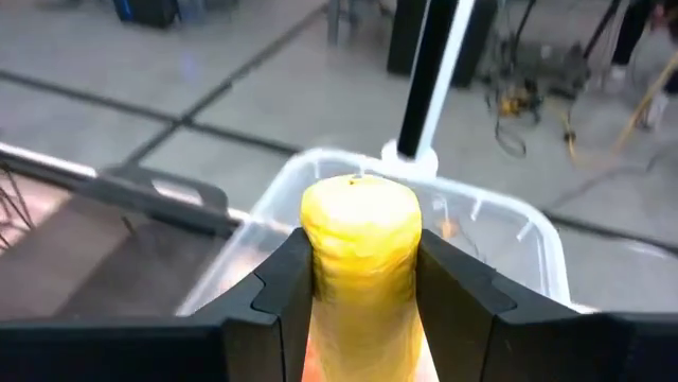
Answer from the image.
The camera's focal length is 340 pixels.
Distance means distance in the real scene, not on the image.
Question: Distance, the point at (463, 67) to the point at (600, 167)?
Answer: Approximately 1.08 m

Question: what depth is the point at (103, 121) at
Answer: Approximately 1.94 m

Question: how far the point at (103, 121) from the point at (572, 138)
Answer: Approximately 2.77 m

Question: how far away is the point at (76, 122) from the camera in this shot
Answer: Approximately 1.92 m

